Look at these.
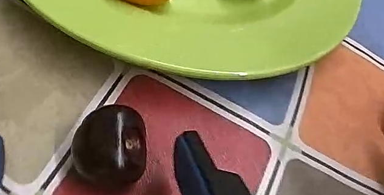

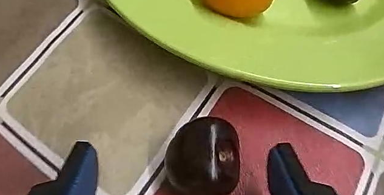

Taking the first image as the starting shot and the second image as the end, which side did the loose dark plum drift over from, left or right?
Left
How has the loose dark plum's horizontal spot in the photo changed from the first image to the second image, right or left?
Right
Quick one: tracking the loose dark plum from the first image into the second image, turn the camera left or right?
Right
